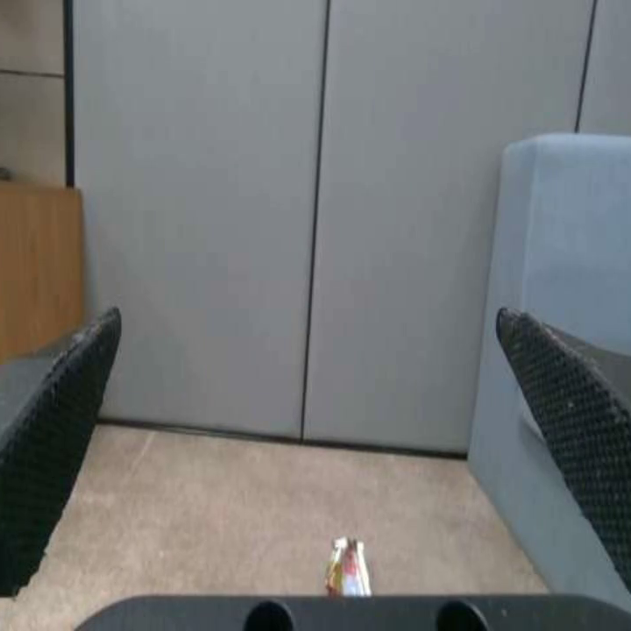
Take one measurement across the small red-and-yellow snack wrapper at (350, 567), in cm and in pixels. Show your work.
Actual size ≈ 5.8 cm
Edge pixels: (329, 567), (366, 567)
Size in the image = 366 - 329 = 37 px
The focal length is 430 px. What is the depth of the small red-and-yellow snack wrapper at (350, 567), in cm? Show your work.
Depth = focal length × actual size / size in the image = 430 × 5.8 / 37 = 67.4 cm
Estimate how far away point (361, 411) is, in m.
1.084
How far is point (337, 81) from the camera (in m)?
0.932
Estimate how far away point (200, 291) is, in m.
1.051
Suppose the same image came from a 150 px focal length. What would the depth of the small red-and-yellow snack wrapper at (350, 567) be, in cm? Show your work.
Depth = focal length × actual size / size in the image = 150 × 5.8 / 37 = 23.5 cm
